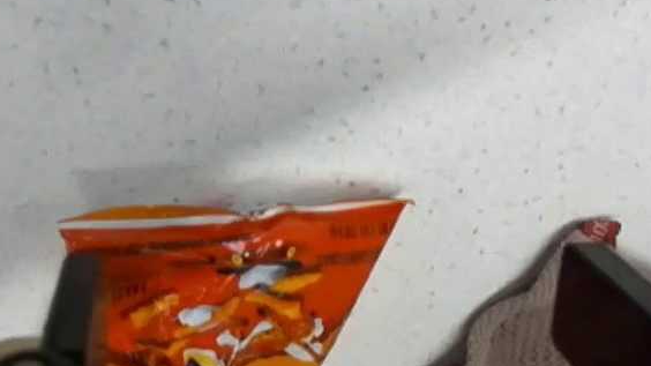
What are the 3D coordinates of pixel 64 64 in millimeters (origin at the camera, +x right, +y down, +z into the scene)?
(-72, -33, 225)

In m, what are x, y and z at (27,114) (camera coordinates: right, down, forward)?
(-0.085, -0.020, 0.230)

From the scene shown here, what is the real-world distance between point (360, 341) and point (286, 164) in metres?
0.106

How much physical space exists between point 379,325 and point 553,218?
0.078 m

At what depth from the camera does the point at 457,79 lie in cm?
27.9

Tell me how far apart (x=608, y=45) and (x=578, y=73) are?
1.2cm

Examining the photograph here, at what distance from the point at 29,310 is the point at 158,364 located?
0.055 metres

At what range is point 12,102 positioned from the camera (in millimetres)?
226

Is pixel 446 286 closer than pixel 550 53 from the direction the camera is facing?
No

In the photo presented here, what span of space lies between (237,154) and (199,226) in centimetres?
3.4

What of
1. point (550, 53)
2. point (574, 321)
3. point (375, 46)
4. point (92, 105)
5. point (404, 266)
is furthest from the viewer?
point (404, 266)

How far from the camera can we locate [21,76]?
222mm

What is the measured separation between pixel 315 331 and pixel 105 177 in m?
0.085

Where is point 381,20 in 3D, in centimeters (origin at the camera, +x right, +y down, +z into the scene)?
(1.5, -4.8, 25.3)

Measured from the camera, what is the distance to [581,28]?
282 millimetres

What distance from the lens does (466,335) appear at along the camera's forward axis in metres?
0.372

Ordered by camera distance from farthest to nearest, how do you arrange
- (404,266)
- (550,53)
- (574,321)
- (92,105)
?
(404,266) → (550,53) → (92,105) → (574,321)

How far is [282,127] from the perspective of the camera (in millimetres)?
266

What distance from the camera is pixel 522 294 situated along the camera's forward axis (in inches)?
13.81

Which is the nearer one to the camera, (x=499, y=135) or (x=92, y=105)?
(x=92, y=105)

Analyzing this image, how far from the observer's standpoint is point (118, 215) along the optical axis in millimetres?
234

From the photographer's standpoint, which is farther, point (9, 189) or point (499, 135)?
point (499, 135)

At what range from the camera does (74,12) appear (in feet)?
0.708
